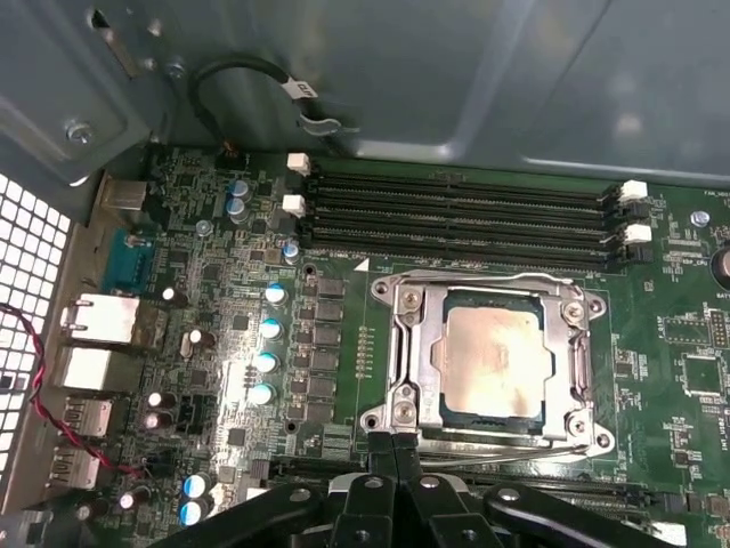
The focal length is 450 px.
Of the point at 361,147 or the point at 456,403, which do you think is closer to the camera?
the point at 456,403

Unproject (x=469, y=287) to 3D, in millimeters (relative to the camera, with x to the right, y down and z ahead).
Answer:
(45, 3, 193)

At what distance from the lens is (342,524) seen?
0.087m

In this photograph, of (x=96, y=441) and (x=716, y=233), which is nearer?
(x=96, y=441)

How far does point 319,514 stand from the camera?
0.104 m

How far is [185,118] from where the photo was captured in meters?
0.192

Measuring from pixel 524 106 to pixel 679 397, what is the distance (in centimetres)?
13.7

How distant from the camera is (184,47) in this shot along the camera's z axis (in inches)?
6.15

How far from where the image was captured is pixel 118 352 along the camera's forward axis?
16.6 cm

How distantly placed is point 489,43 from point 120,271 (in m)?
0.166

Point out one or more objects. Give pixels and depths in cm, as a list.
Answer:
- case wall (456, 81): 16.6 cm
- cpu cover (576, 368): 18.4 cm

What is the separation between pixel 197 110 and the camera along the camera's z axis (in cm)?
17.4

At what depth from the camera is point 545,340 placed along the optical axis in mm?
186

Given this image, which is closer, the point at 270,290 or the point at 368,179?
the point at 270,290

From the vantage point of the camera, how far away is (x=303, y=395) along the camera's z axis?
0.607 feet

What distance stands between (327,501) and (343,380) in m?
0.079

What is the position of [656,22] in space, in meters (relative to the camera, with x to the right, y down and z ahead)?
(0.087, -0.076, 0.132)

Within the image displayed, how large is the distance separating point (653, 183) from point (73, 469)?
0.275 meters
